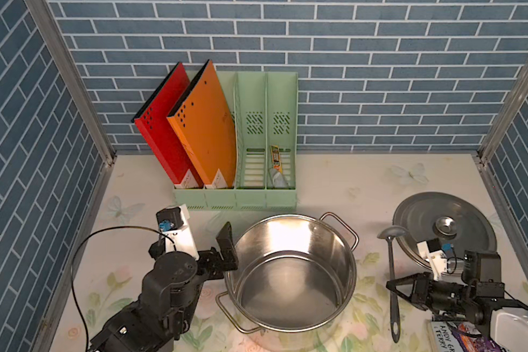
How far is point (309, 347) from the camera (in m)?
0.851
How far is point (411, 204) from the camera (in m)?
1.110
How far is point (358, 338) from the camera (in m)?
0.875
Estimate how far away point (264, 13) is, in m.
0.926
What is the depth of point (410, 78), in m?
1.074
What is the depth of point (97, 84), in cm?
107.5
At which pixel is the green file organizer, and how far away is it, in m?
(265, 107), 1.106 m
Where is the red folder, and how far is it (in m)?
(152, 117), 0.906 m
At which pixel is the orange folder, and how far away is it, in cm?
(203, 121), 90.9 cm
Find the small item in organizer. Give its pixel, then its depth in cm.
(279, 178), 114.7 cm
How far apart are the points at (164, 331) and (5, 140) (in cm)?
55.9
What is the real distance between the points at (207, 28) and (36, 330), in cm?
80.9
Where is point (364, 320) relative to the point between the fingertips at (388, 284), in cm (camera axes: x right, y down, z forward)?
-4.3, 9.2, 3.9
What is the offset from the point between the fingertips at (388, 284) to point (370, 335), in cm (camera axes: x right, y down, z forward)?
-3.5, 11.6, 1.4
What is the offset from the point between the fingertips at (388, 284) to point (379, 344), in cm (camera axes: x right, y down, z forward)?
-1.7, 13.3, 0.6
